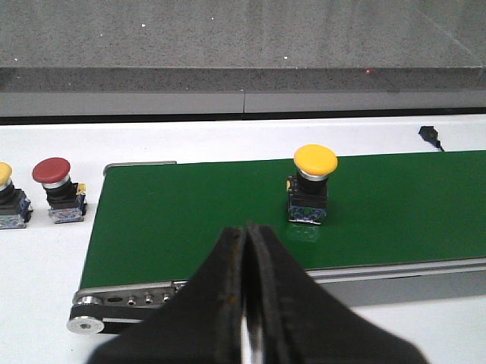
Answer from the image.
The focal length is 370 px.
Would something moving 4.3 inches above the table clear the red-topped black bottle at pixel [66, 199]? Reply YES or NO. YES
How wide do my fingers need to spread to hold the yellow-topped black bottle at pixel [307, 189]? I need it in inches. 1.5 inches
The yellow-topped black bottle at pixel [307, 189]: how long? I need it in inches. 3.0 inches
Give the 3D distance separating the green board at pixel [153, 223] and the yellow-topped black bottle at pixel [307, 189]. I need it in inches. 5.9 inches
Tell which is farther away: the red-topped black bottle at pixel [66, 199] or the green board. the red-topped black bottle
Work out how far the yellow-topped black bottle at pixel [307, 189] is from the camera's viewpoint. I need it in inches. 13.7 inches
